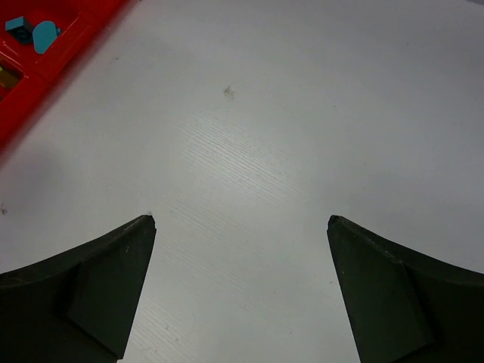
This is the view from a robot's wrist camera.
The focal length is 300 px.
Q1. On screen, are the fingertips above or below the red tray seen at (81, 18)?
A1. below

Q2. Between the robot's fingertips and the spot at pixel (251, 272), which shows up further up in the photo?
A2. the robot's fingertips

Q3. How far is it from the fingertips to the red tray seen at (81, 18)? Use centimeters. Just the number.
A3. 44.4

